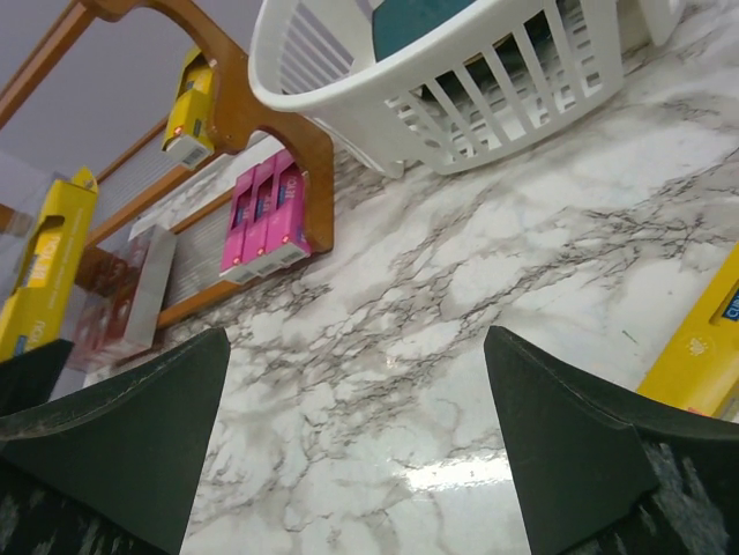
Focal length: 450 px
I'd like the distance from the camera to the point at [232, 259].
1. 521 millimeters 2. 2028 millimeters 3. 264 millimeters 4. 1028 millimeters
1
Distance of the point at [343, 274] from the lens?
1. 1488 millimeters 2. 850 millimeters 3. 486 millimeters 4. 2603 millimeters
3
How far apart are the point at [50, 199] and the point at [456, 280] in real space, point to point?
1. 347 millimeters 2. 165 millimeters
1
Please report the distance between the lens and the point at [164, 47].
1. 3331 millimeters 2. 1098 millimeters 3. 630 millimeters 4. 1912 millimeters
3
Camera-to-point at [614, 471] range?
1. 71 millimeters 2. 125 millimeters
1
What distance is the point at [456, 280] from the camera at?
1. 183 millimeters 2. 397 millimeters
2
What's the camera depth reading for the point at [717, 139]?
1. 315 millimeters 2. 670 millimeters
1
In this picture, how far from the camera is the point at [50, 199]?
1. 35 millimeters 2. 369 millimeters 3. 77 millimeters 4. 168 millimeters
2
